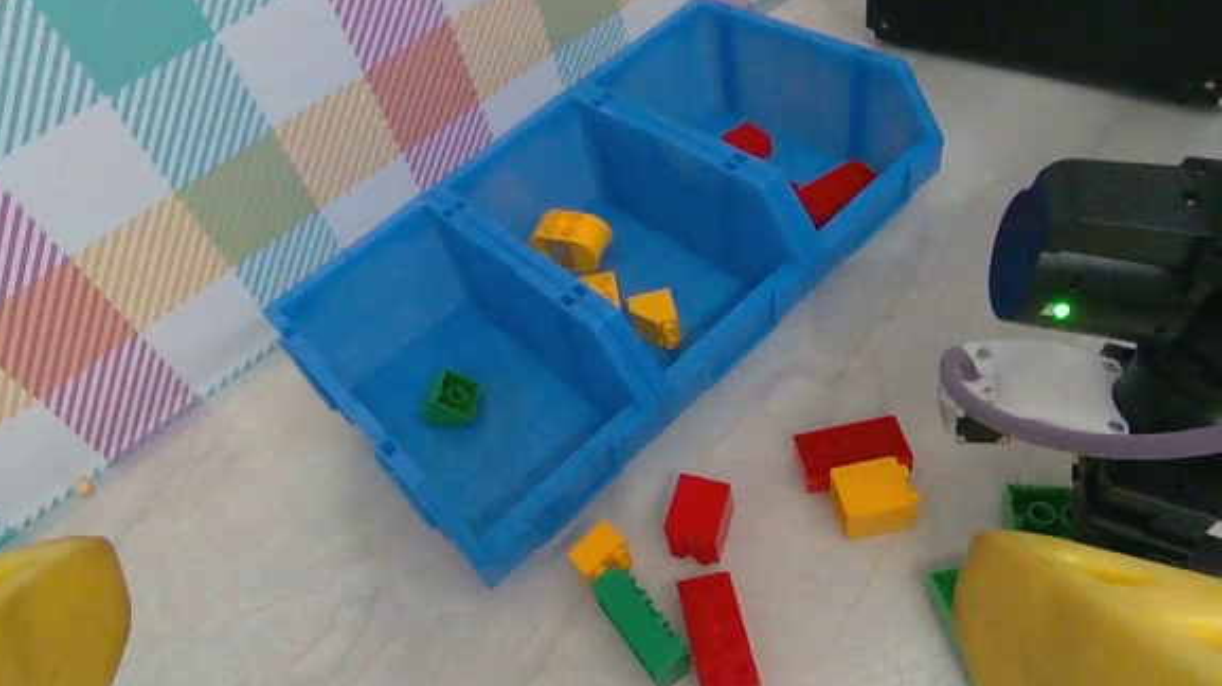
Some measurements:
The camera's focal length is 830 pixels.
[request] How far would I have to move to get from the blue tray seen at [443, 291] to the green brick seen at [663, 655] in a straight line (inches)? Digits only.
[reply] 12.8
[request] In this image, is the yellow brick seen at [875, 498] narrower than 4 in? Yes or no?
[reply] yes
[request] From where this photo was taken, how far away is the yellow brick seen at [875, 498] (inches)? Digits only.
[reply] 18.7
